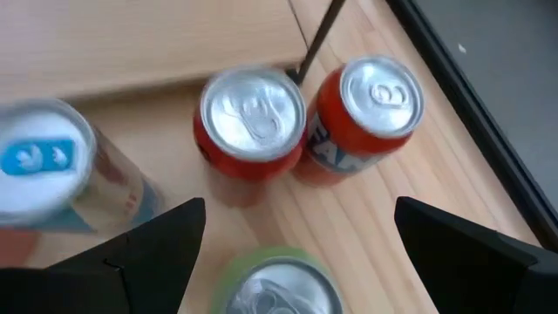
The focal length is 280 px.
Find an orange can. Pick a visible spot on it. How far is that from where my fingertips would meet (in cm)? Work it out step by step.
Where the fingertips would meet: at (304, 206), depth ≈ 10.9 cm
Orange can: at (250, 112), depth ≈ 13.8 cm
Ahead = object depth - fingertip depth = 13.8 - 10.9 = 2.9 cm
Right of the fingertips ≈ -2.3 cm
Down from the fingertips ≈ -4.1 cm
Distance = √(ahead² + right² + down²) = √(2.9² + (-2.3)² + (-4.1)²) = 5.5 cm
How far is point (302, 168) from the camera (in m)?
0.235
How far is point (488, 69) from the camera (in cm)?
154.5
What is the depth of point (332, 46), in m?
0.322
